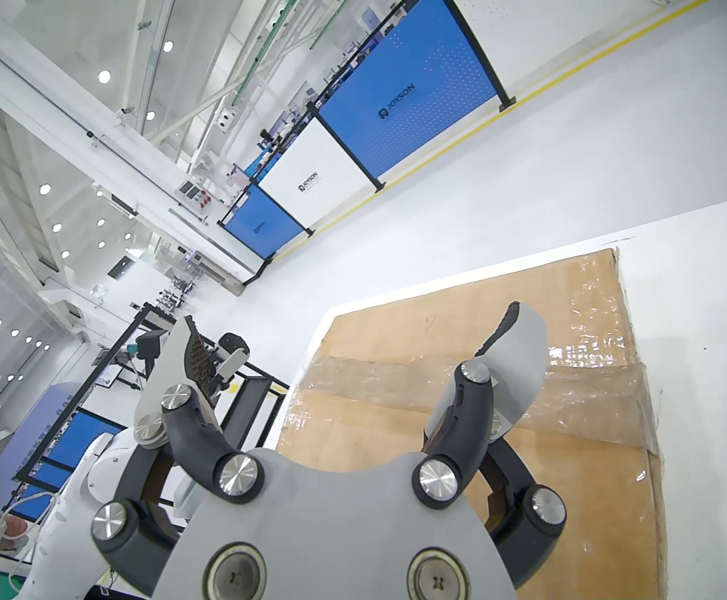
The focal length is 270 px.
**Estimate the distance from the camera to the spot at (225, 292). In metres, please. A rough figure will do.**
5.4 m

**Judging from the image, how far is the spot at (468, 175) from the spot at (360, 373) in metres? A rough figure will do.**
2.2 m

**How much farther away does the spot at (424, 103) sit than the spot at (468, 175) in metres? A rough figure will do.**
0.4 m

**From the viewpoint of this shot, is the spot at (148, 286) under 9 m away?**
yes

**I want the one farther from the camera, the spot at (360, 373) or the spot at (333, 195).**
the spot at (333, 195)

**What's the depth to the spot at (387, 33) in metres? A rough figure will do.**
2.1 m

